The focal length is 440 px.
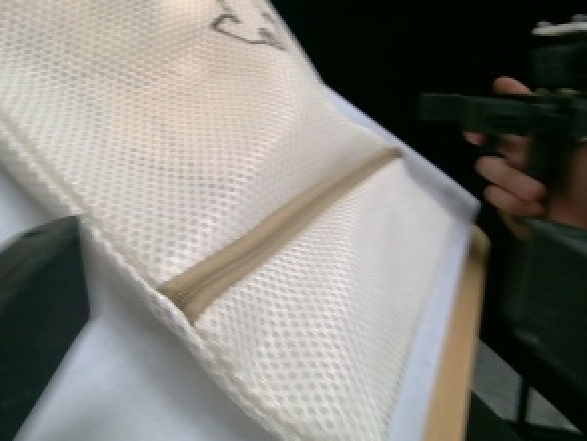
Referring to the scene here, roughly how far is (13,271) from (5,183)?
0.357 ft

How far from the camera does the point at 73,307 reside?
0.252 feet

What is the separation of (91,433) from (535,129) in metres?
0.349

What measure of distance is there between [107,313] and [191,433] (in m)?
0.047

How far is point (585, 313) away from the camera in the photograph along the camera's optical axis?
76 mm

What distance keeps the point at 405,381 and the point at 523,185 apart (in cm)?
23.3

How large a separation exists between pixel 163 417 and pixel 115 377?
0.061 feet

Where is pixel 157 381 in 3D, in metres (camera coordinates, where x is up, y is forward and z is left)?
(-0.050, 0.131, 0.043)

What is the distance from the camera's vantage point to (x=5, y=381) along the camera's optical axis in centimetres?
5.8

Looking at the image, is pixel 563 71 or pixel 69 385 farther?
pixel 563 71

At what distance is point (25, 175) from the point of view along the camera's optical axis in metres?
0.153

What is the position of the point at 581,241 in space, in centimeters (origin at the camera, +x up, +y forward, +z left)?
(-0.4, 8.1, -5.0)

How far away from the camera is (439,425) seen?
7.80 inches

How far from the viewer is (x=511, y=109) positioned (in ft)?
1.122

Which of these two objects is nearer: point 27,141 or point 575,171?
point 27,141

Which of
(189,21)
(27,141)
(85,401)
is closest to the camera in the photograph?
(85,401)

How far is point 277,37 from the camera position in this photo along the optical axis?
0.850ft

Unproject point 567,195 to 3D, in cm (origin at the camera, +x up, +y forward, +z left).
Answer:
(1.9, 35.4, -21.1)

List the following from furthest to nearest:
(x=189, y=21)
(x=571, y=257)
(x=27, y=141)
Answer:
(x=189, y=21) > (x=27, y=141) > (x=571, y=257)

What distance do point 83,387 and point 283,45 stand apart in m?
0.216

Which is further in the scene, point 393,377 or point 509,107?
point 509,107

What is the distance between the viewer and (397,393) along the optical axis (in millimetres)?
193

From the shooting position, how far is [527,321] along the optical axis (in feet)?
0.284
